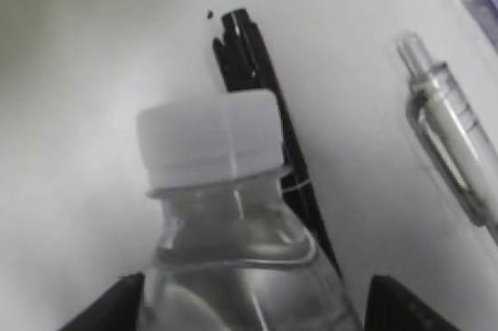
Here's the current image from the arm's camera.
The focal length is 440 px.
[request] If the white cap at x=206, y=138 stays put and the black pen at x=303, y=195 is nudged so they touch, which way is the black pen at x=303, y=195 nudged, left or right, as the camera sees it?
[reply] left
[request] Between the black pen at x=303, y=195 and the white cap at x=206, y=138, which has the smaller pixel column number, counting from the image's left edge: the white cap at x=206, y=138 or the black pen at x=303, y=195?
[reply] the white cap
